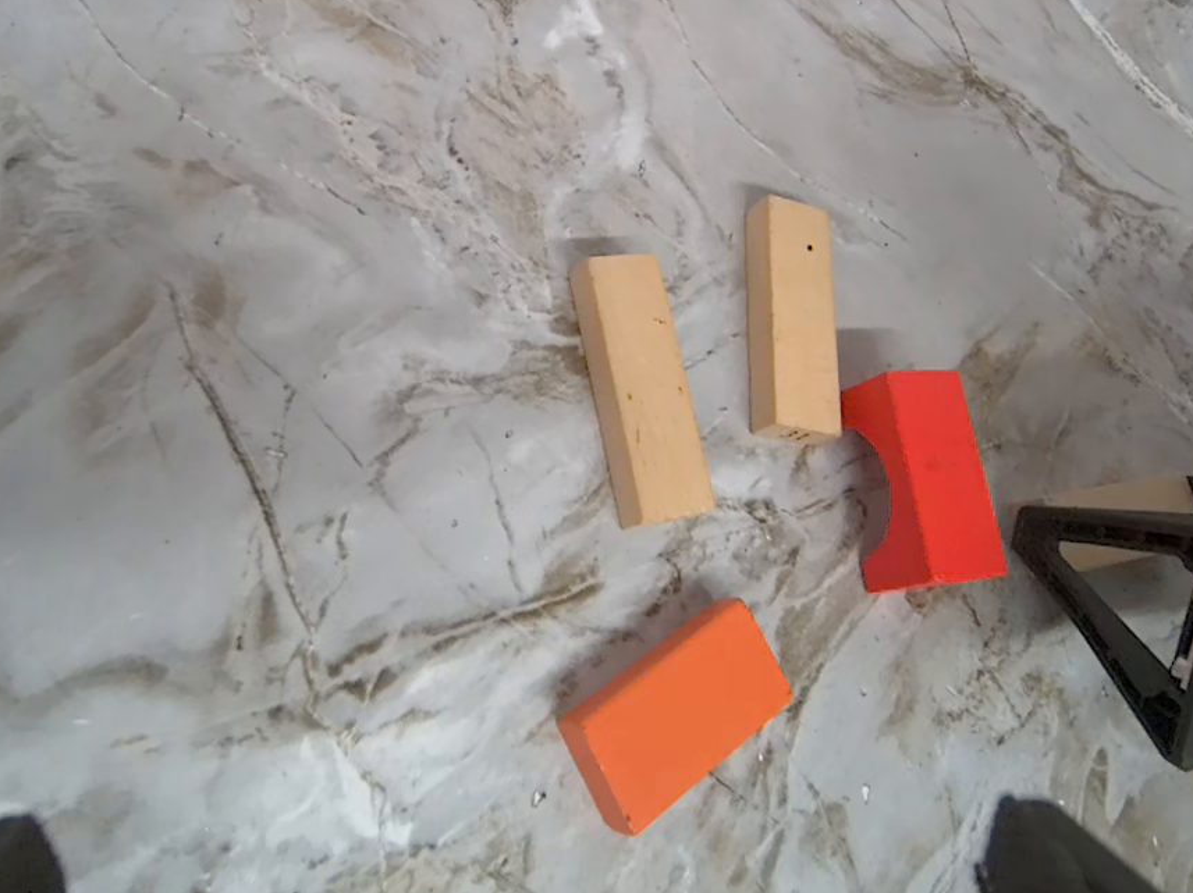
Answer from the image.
Q: If a divider is placed between the red block at pixel x=911, y=412 and the orange block at pixel x=698, y=696, on which side of it in the image does the orange block at pixel x=698, y=696 end up, left or right?
A. left
B. right
A: A
Q: Approaching the red block at pixel x=911, y=412 to sweep it apart from the orange block at pixel x=698, y=696: come at it from the left or right, in camera terms?
A. left
B. right
A: A
Q: Which is nearer to bumping into the bottom border of the picture: the orange block at pixel x=698, y=696 or the red block at pixel x=911, y=412?
A. the orange block
B. the red block
A: A
